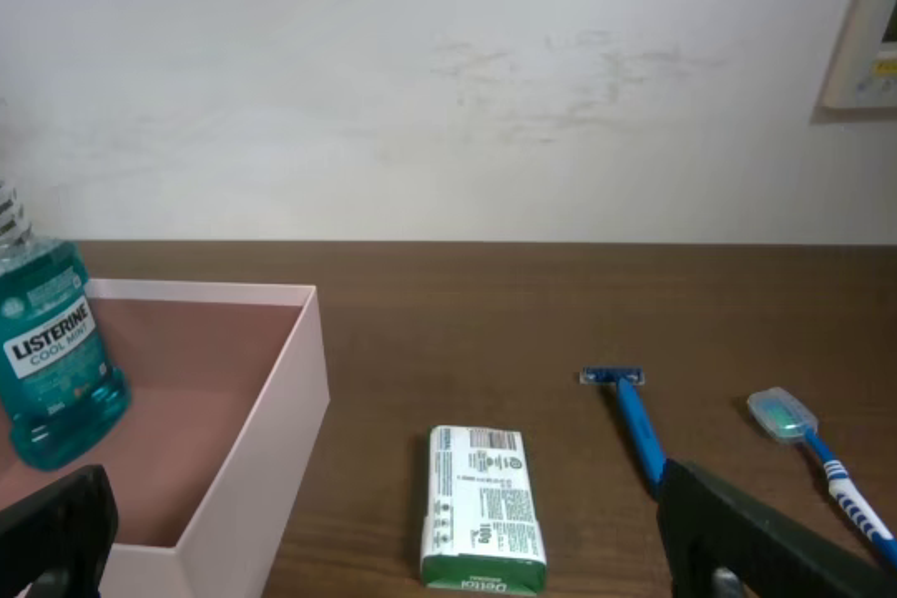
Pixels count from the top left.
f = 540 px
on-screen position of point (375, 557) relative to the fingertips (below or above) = below
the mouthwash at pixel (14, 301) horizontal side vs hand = left
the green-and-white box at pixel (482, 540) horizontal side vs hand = right
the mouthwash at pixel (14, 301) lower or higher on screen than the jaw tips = higher
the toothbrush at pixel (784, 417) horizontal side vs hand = right
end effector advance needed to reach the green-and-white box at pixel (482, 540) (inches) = 4.2
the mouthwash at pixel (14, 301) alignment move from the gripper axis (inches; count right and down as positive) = [-7.6, 1.9]
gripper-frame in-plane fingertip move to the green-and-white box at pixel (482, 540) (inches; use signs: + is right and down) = [2.0, 5.3]
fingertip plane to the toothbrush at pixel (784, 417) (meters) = 0.198
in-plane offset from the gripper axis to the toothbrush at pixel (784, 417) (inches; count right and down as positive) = [9.9, 5.2]
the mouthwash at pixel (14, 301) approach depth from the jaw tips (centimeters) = 18.5
